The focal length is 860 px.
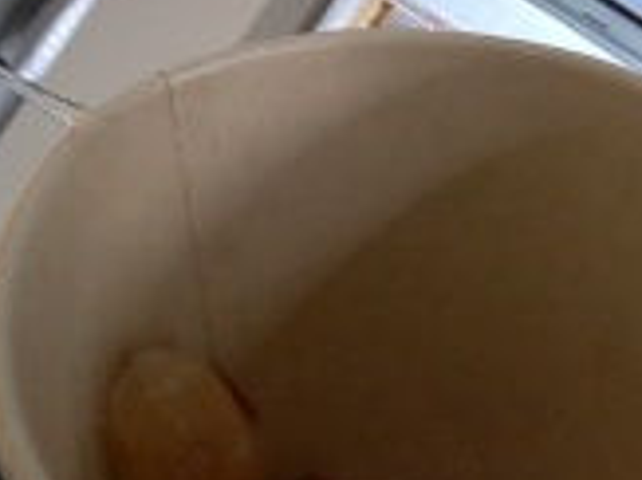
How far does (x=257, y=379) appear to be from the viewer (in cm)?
13.2

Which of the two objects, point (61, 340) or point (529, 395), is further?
point (529, 395)

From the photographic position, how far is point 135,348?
99 mm

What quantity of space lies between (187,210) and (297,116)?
0.056ft

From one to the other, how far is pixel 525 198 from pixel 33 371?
0.063 m

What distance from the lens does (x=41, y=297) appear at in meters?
0.078

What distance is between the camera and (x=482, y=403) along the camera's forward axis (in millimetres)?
134

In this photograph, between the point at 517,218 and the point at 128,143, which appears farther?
the point at 517,218

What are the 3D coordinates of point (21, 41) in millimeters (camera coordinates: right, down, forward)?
(-697, -464, 1969)

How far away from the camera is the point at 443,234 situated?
4.66 inches

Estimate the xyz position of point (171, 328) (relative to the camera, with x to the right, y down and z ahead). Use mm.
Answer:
(-19, 11, 109)

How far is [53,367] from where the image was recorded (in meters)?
0.079

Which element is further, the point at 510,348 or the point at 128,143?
the point at 510,348

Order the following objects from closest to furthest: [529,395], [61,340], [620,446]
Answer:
[61,340] → [620,446] → [529,395]

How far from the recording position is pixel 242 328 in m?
0.123

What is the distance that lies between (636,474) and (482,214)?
0.037 meters

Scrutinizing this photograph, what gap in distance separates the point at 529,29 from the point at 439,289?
141.7cm

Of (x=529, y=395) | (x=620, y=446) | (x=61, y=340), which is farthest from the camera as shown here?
(x=529, y=395)

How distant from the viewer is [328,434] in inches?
5.74

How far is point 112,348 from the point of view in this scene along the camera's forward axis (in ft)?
0.308

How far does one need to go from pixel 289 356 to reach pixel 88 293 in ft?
0.164

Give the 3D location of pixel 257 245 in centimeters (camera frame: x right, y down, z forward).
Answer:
(-0.8, 0.1, 11.4)
